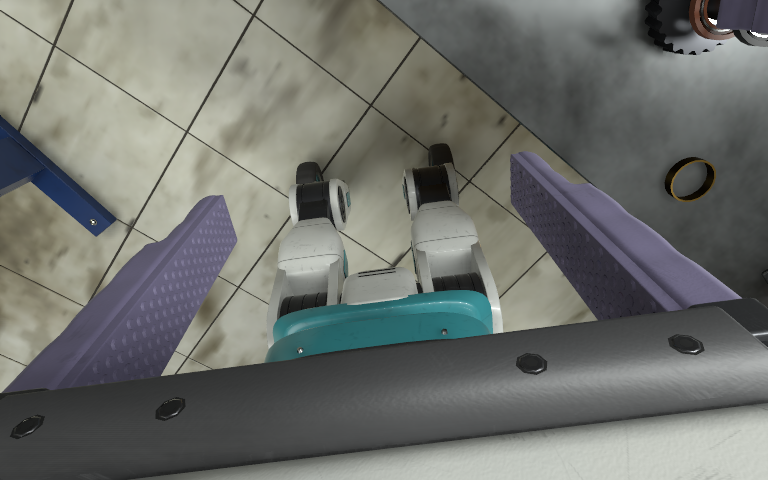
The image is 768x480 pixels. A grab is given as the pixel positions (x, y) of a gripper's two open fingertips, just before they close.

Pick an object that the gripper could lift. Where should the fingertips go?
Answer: [[666, 205], [709, 150]]

